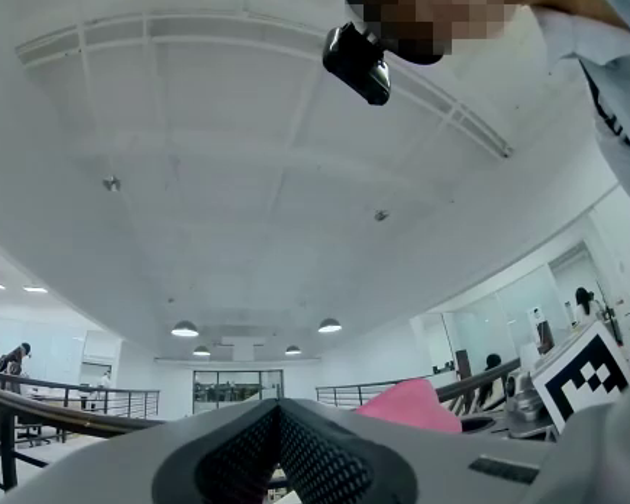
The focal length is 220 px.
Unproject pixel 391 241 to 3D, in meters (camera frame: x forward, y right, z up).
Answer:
(4.448, 1.555, 0.240)

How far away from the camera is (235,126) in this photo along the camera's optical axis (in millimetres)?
2244

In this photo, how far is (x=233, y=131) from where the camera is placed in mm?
2281

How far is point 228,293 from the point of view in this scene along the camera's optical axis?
5170 mm

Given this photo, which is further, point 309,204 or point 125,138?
point 309,204

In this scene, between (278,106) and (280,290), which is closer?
(278,106)

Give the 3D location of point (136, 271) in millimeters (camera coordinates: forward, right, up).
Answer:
(3678, -3697, -288)

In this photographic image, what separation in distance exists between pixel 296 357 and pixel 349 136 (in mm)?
6681

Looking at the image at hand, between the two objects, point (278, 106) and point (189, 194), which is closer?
point (278, 106)

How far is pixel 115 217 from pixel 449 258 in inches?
218.80

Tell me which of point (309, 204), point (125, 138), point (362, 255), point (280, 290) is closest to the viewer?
point (125, 138)

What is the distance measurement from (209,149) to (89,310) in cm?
306.9

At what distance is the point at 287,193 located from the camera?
3.176m

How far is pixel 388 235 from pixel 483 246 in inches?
65.97

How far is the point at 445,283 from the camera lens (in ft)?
11.645

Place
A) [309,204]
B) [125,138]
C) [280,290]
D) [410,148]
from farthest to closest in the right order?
1. [280,290]
2. [309,204]
3. [410,148]
4. [125,138]

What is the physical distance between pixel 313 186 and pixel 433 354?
4923 mm

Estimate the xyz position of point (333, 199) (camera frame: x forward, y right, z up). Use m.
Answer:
(3.394, 0.293, 0.811)

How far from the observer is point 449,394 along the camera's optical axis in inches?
36.03

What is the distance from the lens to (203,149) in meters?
2.361

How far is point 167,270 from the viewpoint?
402.9 centimetres

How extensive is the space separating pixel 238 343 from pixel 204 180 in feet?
16.955

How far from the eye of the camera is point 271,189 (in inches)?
120.86
